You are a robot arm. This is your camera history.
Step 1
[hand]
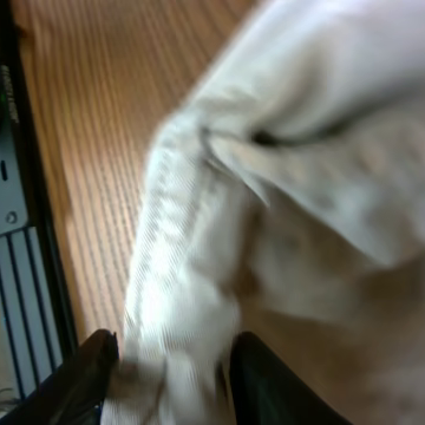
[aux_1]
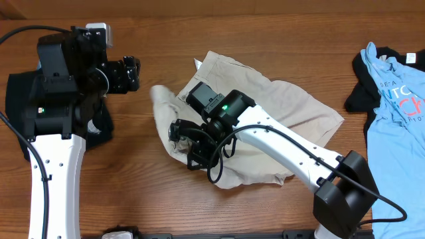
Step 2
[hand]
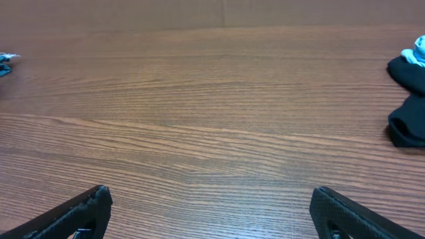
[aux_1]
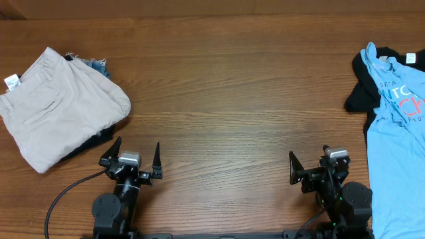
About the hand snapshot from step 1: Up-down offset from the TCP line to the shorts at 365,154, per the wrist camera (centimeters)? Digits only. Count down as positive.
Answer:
-2.2
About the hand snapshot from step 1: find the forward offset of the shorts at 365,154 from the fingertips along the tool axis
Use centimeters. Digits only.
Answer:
9.9
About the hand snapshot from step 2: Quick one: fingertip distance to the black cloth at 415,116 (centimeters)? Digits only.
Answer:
30.7
